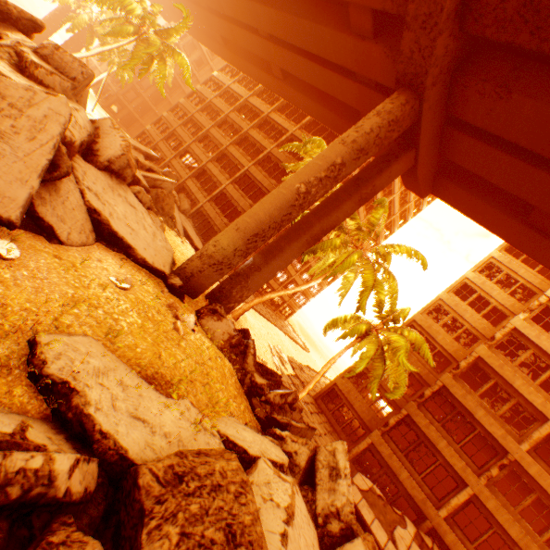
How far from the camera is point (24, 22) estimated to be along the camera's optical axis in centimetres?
1100

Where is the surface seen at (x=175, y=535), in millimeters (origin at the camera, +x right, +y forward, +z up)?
(-1009, 3071, -2640)

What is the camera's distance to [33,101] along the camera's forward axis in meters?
6.38

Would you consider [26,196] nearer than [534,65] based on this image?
Yes

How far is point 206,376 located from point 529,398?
786 inches

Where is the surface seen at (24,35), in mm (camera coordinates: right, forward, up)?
(-9898, 11527, 9473)

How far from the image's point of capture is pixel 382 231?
46.7 meters

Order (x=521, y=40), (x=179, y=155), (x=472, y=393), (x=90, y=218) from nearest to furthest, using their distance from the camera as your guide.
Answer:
(x=90, y=218)
(x=521, y=40)
(x=472, y=393)
(x=179, y=155)

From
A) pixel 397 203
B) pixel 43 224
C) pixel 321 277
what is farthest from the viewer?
pixel 397 203

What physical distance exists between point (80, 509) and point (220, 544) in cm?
165

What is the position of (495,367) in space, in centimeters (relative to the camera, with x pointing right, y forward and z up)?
(1406, 1895, -584)

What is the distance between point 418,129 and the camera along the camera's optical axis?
13999mm

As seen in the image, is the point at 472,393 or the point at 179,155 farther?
the point at 179,155

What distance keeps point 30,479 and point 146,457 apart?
1.59 m

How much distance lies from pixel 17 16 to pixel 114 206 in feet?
26.9

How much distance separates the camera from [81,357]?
16.8ft

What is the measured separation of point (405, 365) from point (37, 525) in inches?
469

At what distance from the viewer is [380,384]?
83.5 feet

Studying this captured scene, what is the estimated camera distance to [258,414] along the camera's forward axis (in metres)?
9.28

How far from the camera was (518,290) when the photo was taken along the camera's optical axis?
26950 millimetres

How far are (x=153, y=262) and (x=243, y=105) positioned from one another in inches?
1269

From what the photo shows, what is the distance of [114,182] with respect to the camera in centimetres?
1118

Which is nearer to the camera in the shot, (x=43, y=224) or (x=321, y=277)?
(x=43, y=224)
